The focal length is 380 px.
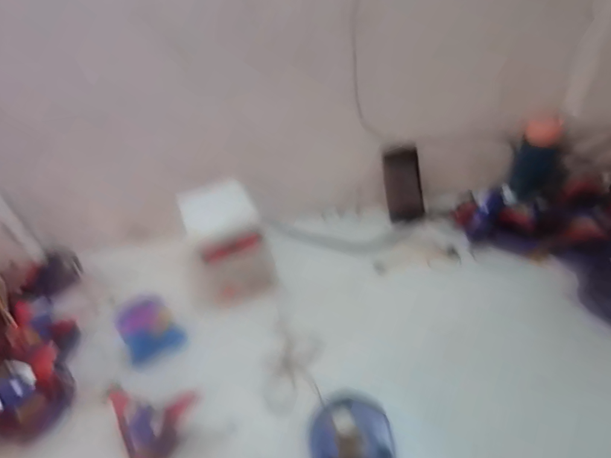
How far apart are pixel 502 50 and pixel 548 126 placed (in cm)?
18.2

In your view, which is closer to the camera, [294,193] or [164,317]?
[164,317]

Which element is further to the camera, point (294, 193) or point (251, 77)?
point (294, 193)

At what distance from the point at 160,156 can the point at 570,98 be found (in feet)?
2.515

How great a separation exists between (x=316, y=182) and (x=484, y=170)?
359 millimetres

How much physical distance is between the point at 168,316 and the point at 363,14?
64.4cm

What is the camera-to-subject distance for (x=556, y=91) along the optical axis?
2.293ft

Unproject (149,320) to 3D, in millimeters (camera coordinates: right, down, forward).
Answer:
(-273, 160, 656)

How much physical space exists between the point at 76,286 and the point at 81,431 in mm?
298

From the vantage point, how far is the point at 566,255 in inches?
25.23

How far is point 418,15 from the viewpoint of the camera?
26.35 inches

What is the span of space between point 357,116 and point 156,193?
0.415 meters

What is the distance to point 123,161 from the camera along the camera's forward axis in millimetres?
668

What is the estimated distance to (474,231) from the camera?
716mm

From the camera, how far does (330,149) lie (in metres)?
0.769

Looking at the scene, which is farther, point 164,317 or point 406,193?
point 406,193

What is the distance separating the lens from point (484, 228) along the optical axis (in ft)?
2.362

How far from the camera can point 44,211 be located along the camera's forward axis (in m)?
0.756

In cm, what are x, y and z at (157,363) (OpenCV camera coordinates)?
(-25.3, 23.1, 64.3)

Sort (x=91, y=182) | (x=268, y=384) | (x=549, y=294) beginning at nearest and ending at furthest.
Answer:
(x=268, y=384), (x=549, y=294), (x=91, y=182)

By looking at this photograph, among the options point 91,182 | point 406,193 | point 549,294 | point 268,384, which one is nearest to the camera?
point 268,384

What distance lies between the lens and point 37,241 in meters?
0.784

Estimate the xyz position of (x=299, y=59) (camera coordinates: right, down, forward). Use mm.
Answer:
(-12, -319, 705)
